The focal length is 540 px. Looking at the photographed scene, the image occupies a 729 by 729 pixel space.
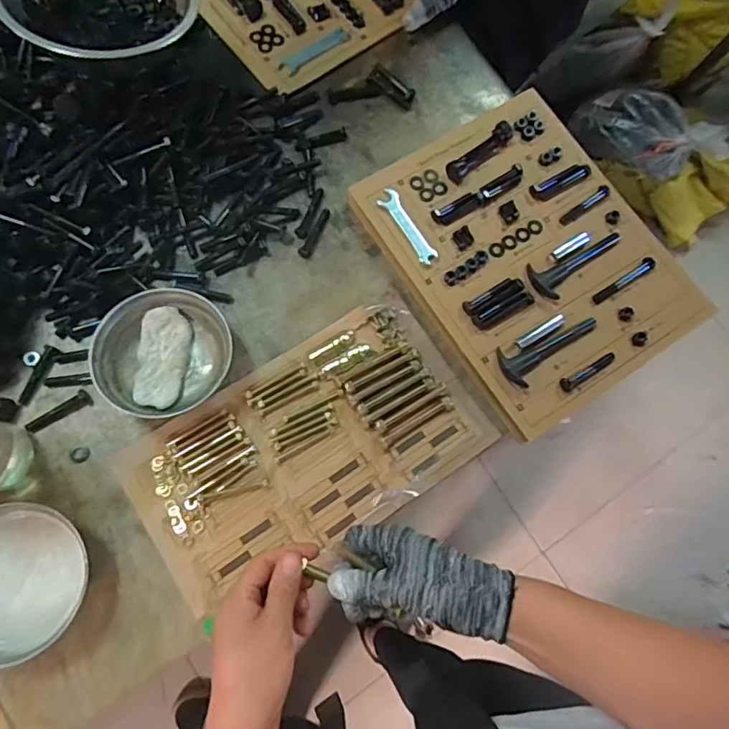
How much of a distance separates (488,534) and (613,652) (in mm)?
991

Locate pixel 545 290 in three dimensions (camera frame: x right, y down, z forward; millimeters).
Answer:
(223, -91, 665)

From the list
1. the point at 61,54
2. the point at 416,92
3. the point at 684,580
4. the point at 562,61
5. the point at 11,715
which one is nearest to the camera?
the point at 11,715

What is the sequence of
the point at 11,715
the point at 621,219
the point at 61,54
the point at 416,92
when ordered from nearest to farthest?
the point at 11,715, the point at 61,54, the point at 621,219, the point at 416,92

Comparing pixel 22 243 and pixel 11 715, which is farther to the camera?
pixel 22 243

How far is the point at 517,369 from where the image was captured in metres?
0.634

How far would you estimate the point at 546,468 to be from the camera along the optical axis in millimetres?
1360

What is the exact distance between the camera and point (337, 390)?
63.7 centimetres

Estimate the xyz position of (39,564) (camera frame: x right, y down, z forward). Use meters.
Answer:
(-0.333, 0.205, 0.553)

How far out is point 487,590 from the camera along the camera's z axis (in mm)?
403

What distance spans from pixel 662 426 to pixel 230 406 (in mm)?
1234

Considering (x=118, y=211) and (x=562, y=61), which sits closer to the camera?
(x=118, y=211)

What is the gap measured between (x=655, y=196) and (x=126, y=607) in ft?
5.490

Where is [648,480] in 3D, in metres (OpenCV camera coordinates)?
(0.742, 0.303, 1.411)

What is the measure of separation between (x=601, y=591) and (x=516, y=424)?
956 millimetres

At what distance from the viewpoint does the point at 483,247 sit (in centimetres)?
68.7

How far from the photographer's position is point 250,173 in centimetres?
70.1

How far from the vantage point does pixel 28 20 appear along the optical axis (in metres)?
0.645

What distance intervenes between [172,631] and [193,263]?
0.424m

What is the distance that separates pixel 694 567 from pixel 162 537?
141.7 centimetres

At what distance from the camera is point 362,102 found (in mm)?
773

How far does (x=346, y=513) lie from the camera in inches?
24.01

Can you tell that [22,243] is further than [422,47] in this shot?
No
